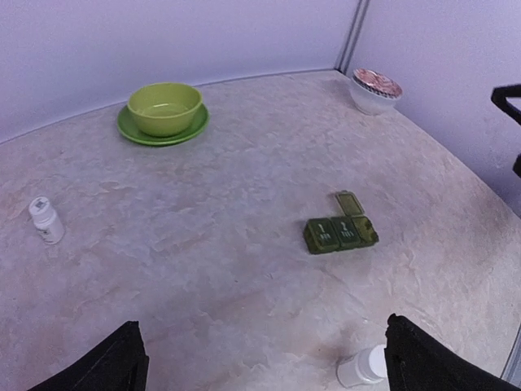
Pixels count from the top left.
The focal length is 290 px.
After spinning the image half a turn, is the white bottle near (50, 227) on the left-hand side?
A) yes
B) no
B
If this photo were flipped left-to-right, on which side would the green plate near (129, 130) appear, right or left?
A) left
B) right
B
If this photo were rotated 180 degrees, would the green plate near (129, 130) end up right of centre?
A) yes
B) no
A
